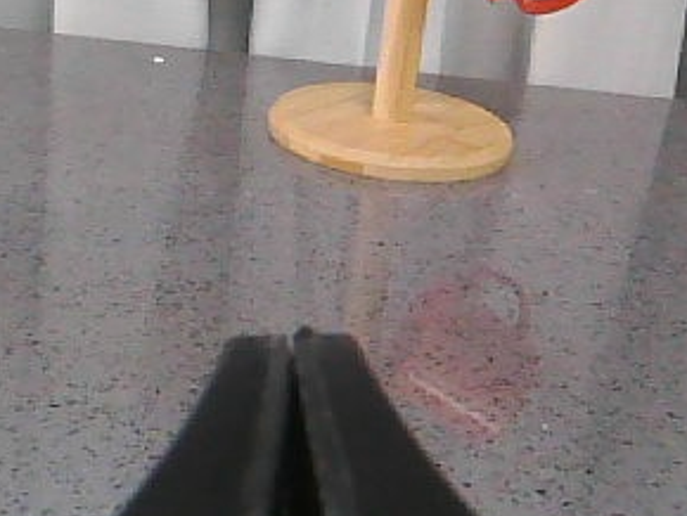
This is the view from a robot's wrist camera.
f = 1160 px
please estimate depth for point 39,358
15.2 inches.
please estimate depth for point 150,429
14.1 inches.
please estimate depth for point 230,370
4.1 inches.
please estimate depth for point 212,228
19.5 inches.
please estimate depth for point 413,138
23.6 inches.
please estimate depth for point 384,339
16.7 inches.
